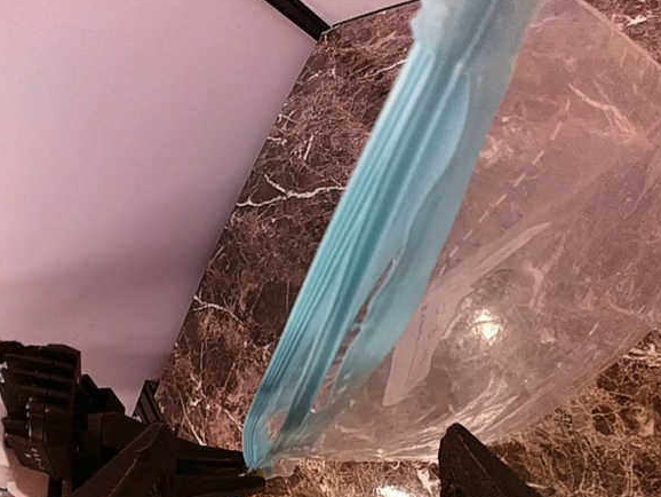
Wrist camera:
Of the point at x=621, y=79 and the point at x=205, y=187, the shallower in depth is the point at x=621, y=79.
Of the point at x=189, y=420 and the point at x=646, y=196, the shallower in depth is the point at x=646, y=196.
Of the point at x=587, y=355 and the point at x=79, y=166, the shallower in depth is the point at x=587, y=355.
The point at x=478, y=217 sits 29.8 centimeters from the camera.
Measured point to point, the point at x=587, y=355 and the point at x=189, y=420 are 47.8 centimeters apart.
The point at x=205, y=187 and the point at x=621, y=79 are 57.7 centimeters apart.
